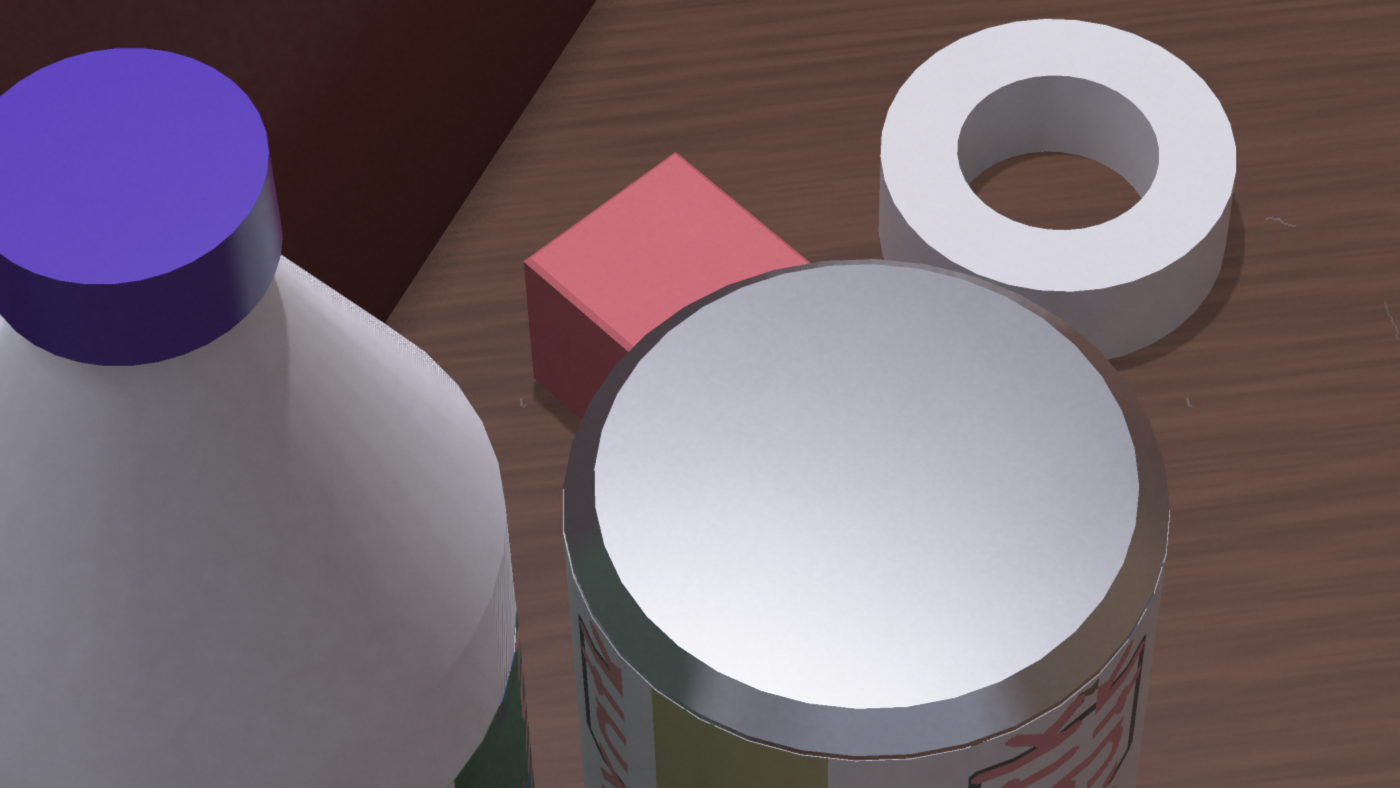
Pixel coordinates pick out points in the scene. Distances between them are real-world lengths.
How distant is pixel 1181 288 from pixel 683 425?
159mm

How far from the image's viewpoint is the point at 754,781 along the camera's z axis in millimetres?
475

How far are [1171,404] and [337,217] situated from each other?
13.4 cm

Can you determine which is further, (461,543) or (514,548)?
(514,548)

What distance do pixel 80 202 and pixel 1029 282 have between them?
10.06 inches

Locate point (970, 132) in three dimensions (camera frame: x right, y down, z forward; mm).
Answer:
(43, -42, 642)

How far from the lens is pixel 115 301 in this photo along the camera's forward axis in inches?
15.07

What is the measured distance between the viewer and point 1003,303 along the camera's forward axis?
499 mm

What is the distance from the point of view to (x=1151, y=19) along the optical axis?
0.674m

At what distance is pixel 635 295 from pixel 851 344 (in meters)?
0.109

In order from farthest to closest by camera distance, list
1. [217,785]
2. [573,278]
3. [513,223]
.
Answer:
1. [513,223]
2. [573,278]
3. [217,785]

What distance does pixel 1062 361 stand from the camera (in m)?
0.494

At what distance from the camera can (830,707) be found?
1.525 ft

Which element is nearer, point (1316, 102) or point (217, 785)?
point (217, 785)

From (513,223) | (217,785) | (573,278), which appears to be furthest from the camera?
(513,223)

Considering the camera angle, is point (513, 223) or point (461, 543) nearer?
point (461, 543)

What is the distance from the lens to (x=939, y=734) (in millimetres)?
465

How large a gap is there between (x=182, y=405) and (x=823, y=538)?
0.104 metres

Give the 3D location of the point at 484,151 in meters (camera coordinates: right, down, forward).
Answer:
(-0.035, -0.040, 0.654)

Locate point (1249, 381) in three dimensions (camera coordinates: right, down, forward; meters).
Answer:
(0.086, -0.002, 0.628)

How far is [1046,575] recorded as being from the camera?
0.475 meters

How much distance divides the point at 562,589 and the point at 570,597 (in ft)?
0.374

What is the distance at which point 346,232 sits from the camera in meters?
0.610
